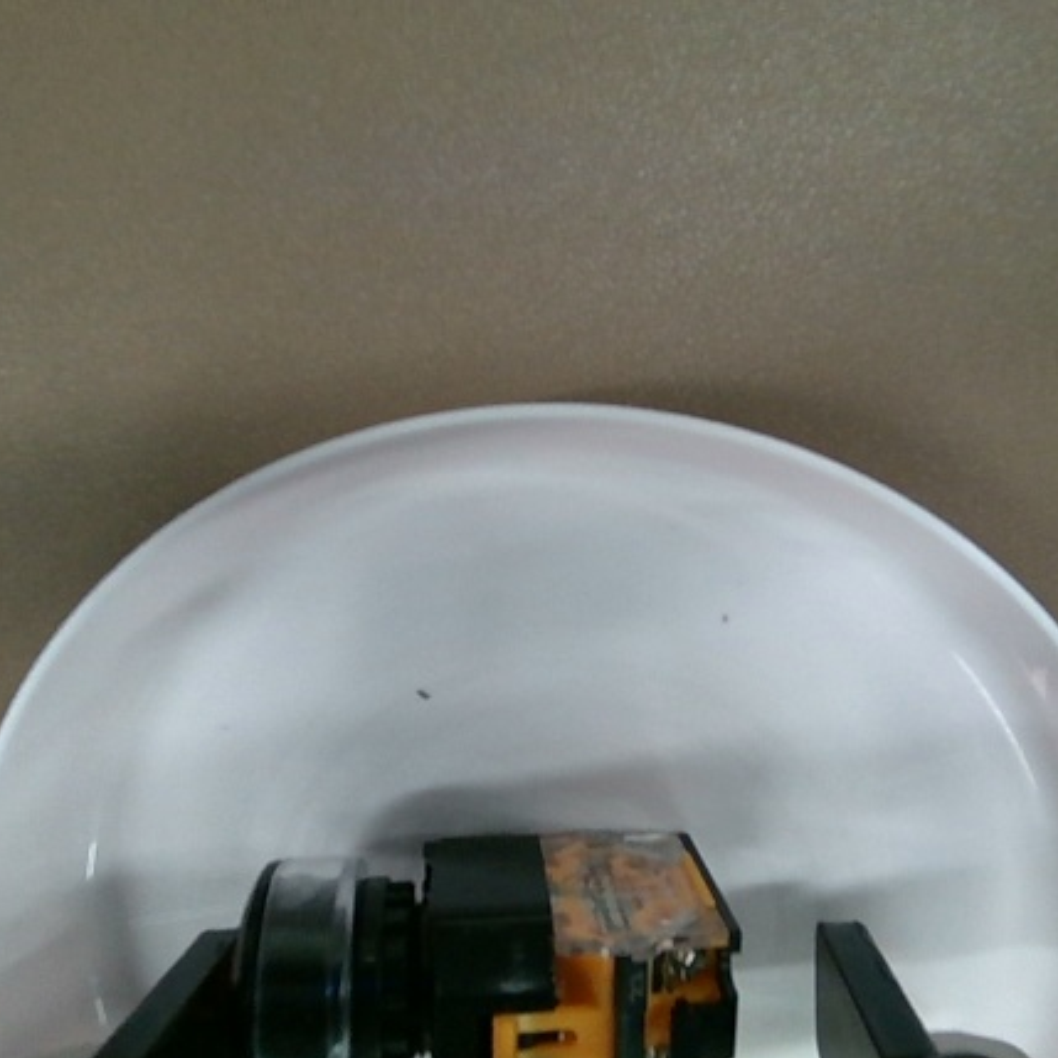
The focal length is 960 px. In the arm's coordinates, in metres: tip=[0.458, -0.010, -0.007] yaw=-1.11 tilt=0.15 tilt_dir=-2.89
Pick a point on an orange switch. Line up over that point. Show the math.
Orange switch: pixel (519, 975)
Going straight down, the gripper lands at: (534, 943)
Error right in the image: about 0.001 m
Error up in the image: about 0.020 m, after correcting for the viewing angle (in raw pixels, the point is below the landing spot)
Image right, in the arm's axes = (cos(yaw), sin(yaw)) = (cos(-1.11), sin(-1.11)) = (0.445, -0.896)
Image up, in the arm's axes = (-sin(yaw), cos(yaw)) = (0.896, 0.445)
Move = error right * image right + error up * image up = 0.001 * (0.445, -0.896) + 0.020 * (0.896, 0.445) = (0.018, 0.008) m
Goal = tip + move = (0.458, -0.010) + (0.018, 0.008) = (0.476, -0.002) m
Length of the move = sqrt(0.018^2 + 0.008^2) = 0.01970 m
Lined up before the move (within 0.02 m)? 0.01970 < 0.02, so yes
